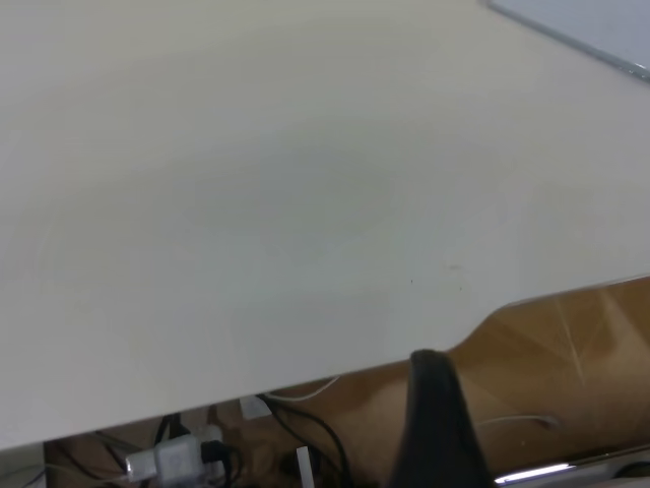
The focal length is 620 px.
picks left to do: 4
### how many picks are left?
4 picks

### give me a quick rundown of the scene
A mostly bare white tabletop fills most of the view, with the corner of a pale flat panel at the top right. Below its edge there's a shiny brown surface with black and white cables and a white adapter-like block at the lower left. A dark blurry finger-like shape pokes in from the bottom.

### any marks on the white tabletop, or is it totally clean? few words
A few tiny dark specks

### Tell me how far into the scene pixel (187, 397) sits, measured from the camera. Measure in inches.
About 17.2 inches.

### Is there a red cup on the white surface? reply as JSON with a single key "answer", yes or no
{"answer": "no"}

